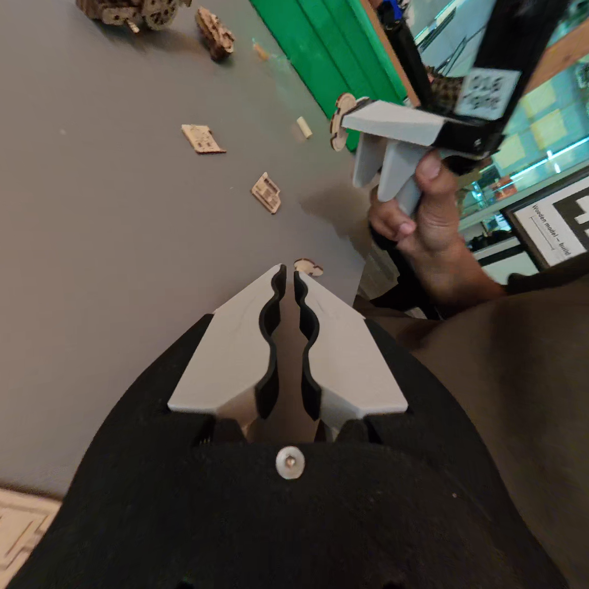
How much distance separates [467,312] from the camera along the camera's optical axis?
0.26 metres

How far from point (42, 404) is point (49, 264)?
0.06 meters

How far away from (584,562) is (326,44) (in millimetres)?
554

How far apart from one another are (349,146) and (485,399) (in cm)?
43.1

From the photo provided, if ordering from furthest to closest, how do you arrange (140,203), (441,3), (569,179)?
(441,3) → (569,179) → (140,203)

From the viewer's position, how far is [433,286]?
302 millimetres

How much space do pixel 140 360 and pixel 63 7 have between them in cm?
21.9

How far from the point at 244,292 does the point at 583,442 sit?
0.21m

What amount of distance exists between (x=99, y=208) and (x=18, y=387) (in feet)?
0.28

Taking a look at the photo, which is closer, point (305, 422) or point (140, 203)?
point (140, 203)

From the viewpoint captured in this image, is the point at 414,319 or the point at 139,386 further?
the point at 414,319

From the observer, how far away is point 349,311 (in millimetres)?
99

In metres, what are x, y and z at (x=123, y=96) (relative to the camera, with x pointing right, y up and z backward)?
(-0.110, 0.128, -0.159)

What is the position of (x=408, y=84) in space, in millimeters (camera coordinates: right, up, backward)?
(572, 1056, -1243)

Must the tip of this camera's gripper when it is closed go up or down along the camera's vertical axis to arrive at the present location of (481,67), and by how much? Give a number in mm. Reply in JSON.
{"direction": "up", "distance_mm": 169}

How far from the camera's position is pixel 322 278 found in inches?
9.77

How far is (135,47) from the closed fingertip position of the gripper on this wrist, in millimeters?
204

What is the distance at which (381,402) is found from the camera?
0.07 meters

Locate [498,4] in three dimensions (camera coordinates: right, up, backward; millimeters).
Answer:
(145, 206, -175)

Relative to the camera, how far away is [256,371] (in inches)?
2.91

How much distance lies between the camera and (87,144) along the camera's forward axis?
13.4 centimetres

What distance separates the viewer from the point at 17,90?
0.12 metres

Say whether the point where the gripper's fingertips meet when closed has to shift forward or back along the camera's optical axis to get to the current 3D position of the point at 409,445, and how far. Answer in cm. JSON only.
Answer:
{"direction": "back", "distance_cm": 9.6}

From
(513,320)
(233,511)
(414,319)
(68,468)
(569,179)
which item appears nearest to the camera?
(233,511)

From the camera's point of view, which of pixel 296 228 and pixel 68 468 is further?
pixel 296 228

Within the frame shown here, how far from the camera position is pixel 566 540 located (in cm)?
12.3

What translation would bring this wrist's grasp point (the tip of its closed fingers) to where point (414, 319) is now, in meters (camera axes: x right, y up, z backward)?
(0.139, -0.043, -0.133)
